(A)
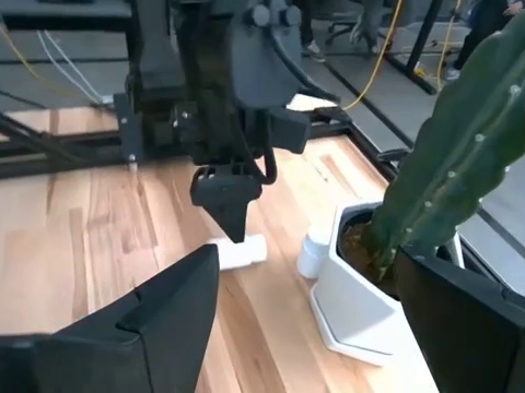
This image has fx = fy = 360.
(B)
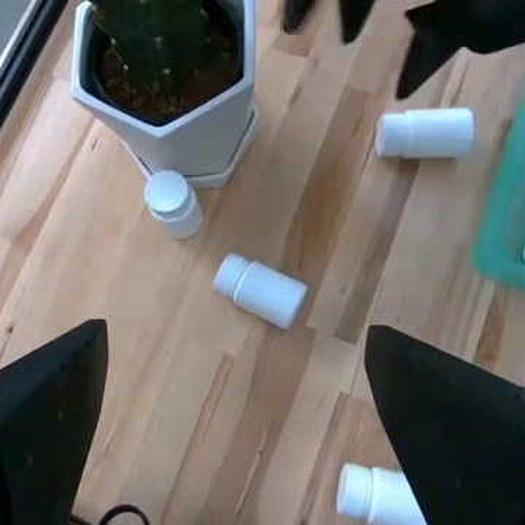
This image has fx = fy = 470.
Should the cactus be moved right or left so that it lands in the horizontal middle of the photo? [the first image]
left
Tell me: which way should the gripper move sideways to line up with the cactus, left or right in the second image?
left
